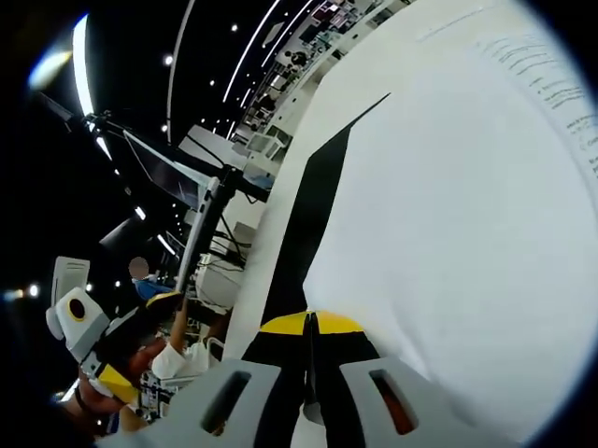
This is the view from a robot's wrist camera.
Prompt: What's the camera depth reading for the surface at (428, 133)? Answer in a sentence.
Response: It's 0.11 metres away.

Prompt: distance camera the surface at (234, 159)
Tell me briefly.
Response: Maybe 3.92 metres.

Prompt: is the camera less than 0.3 metres away from the surface at (393, 200)
Response: Yes.

Prompt: How much distance separates the camera from the surface at (287, 175)? Tell me briefly.
Response: 0.41 metres from the camera.

Prompt: I need to know if the surface at (283, 71) is closer than 6.5 metres to the camera.
Response: Yes.

Prompt: Measure how far the surface at (283, 71) and the surface at (255, 67) are from each other. Tell me briefly.
Response: approx 0.79 metres

